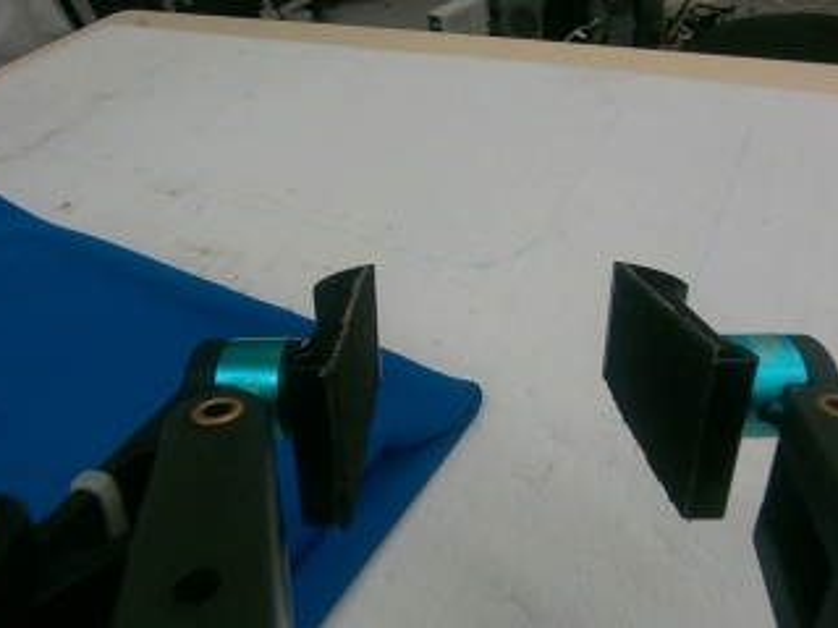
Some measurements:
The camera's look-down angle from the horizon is 46°.
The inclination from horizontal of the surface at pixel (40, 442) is 1°.
